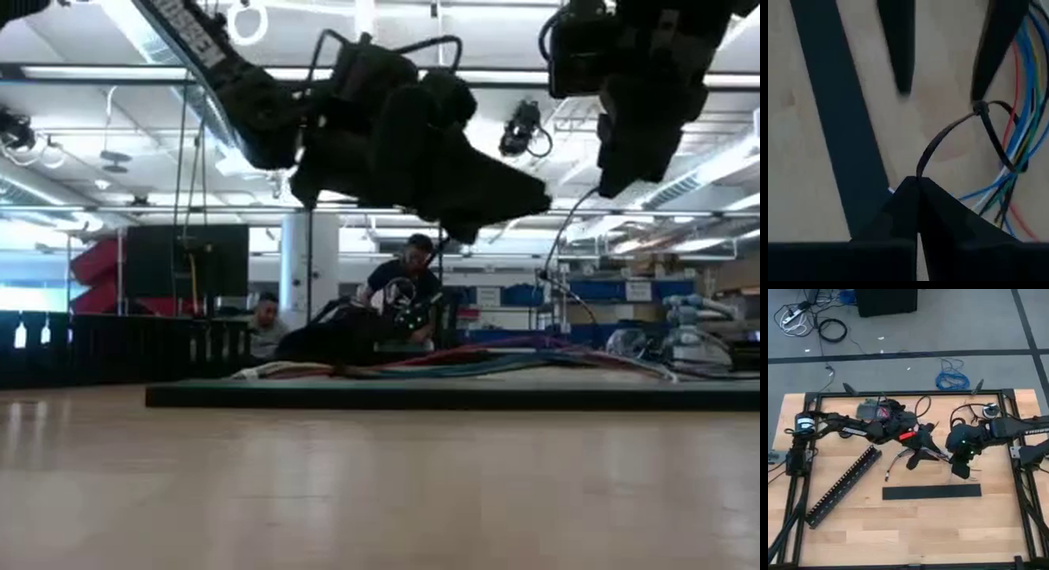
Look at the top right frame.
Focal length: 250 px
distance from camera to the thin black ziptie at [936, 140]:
9.6 inches
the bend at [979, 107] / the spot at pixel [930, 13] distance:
4.3 inches
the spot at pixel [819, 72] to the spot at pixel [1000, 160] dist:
8.3 inches
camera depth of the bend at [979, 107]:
9.3 inches
